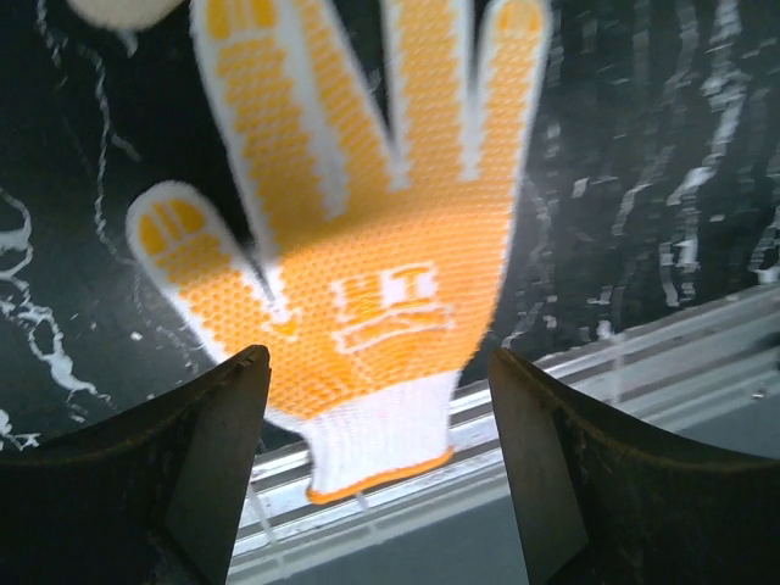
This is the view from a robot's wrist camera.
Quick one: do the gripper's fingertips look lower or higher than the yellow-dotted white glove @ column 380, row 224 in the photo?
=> lower
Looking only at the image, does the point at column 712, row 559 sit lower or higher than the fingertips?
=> lower
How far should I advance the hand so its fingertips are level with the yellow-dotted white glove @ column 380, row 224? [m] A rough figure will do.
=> approximately 0.06 m
